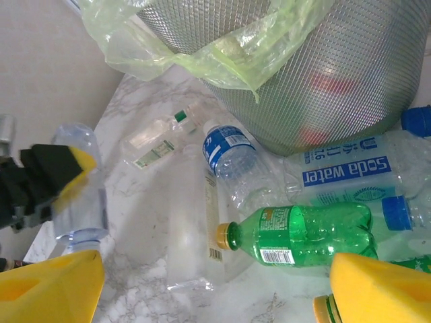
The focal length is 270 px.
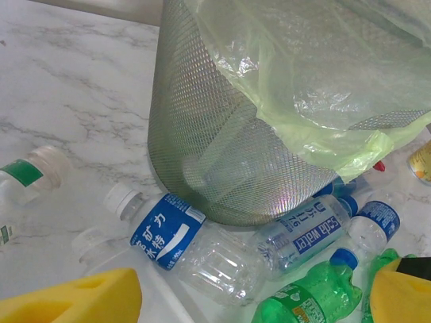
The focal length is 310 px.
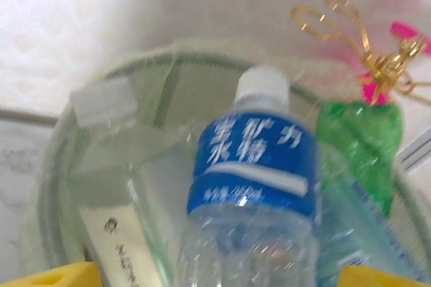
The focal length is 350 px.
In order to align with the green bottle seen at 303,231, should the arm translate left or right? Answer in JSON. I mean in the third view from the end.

{"result": "right"}

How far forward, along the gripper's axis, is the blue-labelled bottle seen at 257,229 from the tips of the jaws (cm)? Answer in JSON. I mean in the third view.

{"result_cm": 4.6}

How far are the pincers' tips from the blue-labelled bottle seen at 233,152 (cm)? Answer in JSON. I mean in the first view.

{"result_cm": 24.3}

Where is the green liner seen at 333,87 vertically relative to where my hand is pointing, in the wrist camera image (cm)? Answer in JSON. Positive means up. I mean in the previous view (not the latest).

{"up_cm": 4.4}

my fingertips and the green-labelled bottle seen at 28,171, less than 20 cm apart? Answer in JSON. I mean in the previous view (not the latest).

{"result": false}

